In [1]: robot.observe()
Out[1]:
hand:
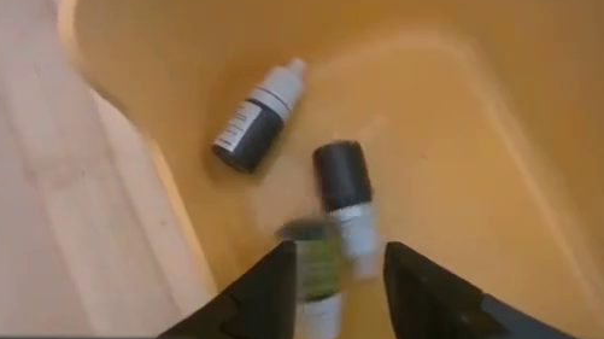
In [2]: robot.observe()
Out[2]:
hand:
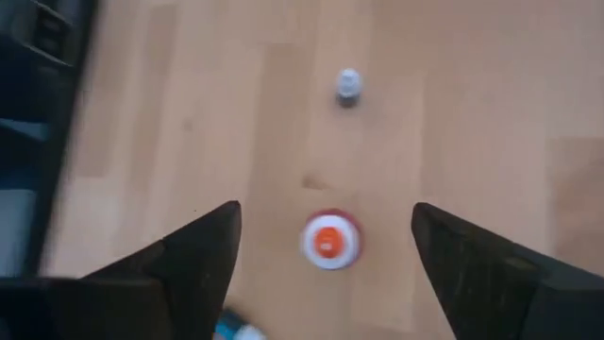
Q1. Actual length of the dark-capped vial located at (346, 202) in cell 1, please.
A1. Approximately 5.3 centimeters.

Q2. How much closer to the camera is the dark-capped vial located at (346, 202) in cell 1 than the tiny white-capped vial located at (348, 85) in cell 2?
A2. 9.0 centimeters.

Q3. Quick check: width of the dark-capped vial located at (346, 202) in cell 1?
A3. Approximately 1.6 centimeters.

